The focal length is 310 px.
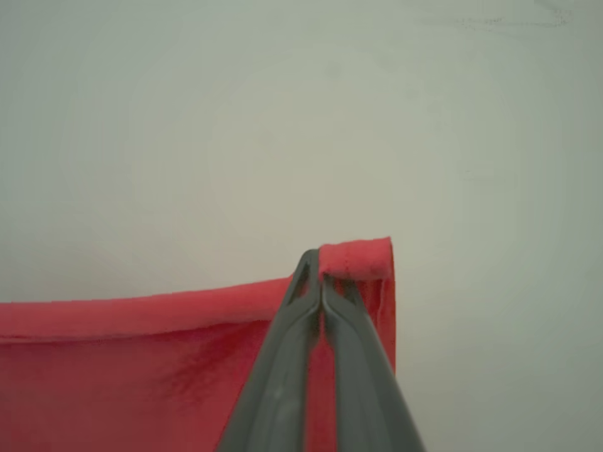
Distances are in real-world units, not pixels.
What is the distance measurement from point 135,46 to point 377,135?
343 mm

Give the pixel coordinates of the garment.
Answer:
(87,376)

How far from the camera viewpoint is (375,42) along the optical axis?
0.363 meters

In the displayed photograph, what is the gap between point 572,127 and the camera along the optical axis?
0.295 metres

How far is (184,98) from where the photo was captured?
1.381ft

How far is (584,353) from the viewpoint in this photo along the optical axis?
0.227 m

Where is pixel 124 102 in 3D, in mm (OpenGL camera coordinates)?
(-236, 165, -442)

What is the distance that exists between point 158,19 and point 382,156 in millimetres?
347

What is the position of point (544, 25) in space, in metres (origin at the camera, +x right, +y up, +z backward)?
(0.263, 0.220, -0.315)

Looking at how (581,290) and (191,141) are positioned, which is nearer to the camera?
(581,290)

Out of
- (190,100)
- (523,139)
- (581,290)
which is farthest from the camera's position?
(190,100)

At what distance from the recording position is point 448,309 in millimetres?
257

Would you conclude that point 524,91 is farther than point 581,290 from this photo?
Yes

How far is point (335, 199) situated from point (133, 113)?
0.299 metres

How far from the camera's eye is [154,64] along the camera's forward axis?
1.419ft

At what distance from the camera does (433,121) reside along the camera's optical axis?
33.9cm

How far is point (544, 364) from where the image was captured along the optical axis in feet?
0.803

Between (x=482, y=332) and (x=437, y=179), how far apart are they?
16.2cm
